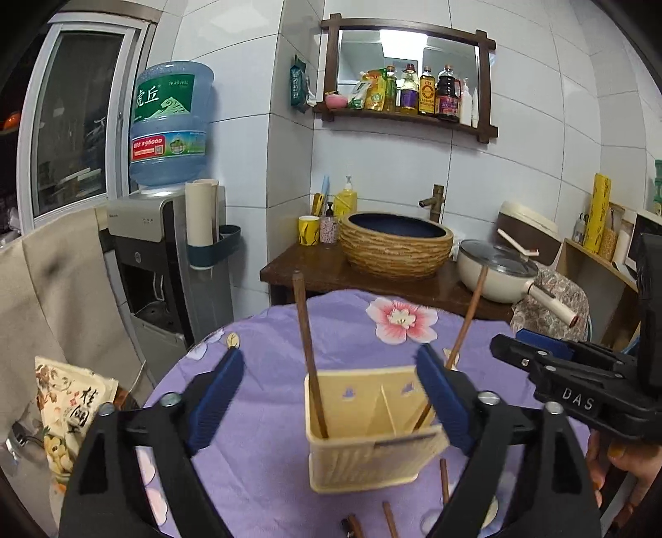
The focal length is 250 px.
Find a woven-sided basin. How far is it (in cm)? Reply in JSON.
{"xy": [389, 245], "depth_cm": 66.4}
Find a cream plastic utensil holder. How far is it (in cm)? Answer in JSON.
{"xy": [371, 449], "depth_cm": 15.8}
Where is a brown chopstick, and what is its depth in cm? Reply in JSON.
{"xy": [302, 313], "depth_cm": 18.7}
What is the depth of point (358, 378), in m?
0.21
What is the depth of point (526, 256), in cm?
60.8
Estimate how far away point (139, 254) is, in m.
0.58
